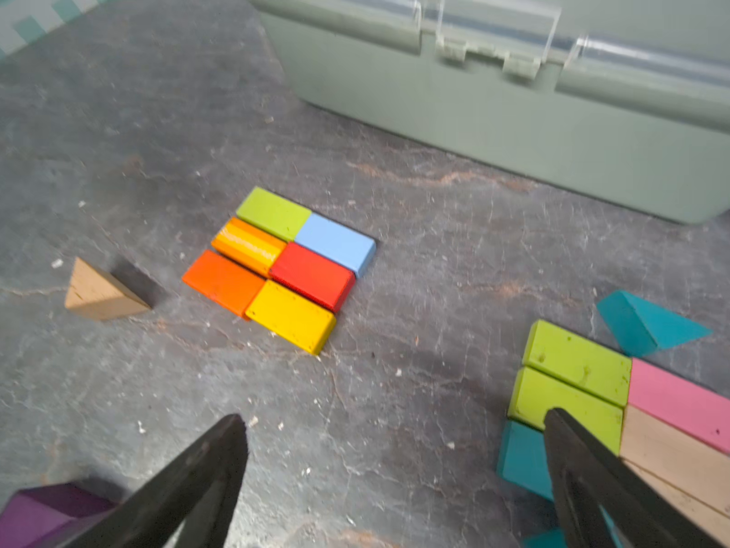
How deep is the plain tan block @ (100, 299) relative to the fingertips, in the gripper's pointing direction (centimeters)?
11.8 cm
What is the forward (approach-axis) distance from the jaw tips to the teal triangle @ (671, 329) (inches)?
3.7 in
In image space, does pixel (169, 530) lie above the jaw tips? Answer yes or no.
no
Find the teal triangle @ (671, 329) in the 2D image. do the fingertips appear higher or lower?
lower
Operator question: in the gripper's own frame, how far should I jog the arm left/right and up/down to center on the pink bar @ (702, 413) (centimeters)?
18.6 cm to the right, 6.9 cm down
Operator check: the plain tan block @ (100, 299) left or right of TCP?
left
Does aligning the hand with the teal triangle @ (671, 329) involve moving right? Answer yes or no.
yes
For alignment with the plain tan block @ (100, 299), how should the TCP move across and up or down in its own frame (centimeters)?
20.7 cm to the left, 2.9 cm down
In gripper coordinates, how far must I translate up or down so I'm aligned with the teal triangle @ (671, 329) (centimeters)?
3.2 cm down
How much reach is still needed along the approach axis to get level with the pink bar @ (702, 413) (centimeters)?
6.7 cm
